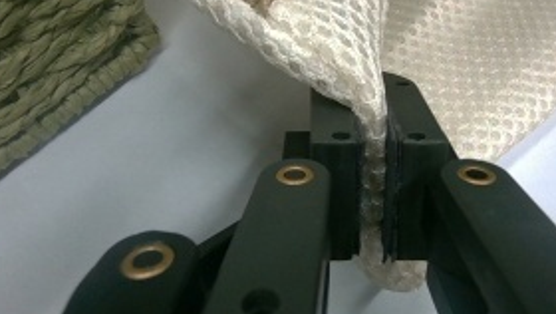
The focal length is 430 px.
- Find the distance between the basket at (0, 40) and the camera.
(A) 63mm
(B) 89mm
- (B) 89mm
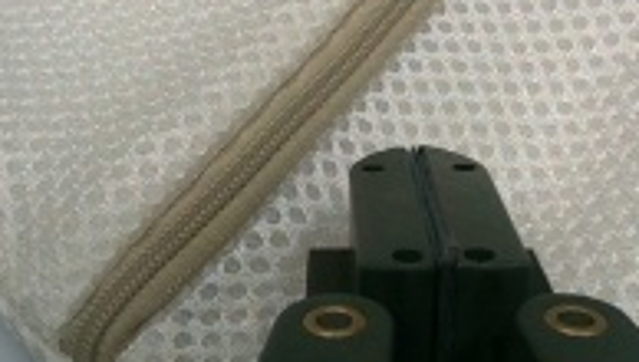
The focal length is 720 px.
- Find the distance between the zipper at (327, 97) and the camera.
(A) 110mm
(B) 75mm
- (A) 110mm
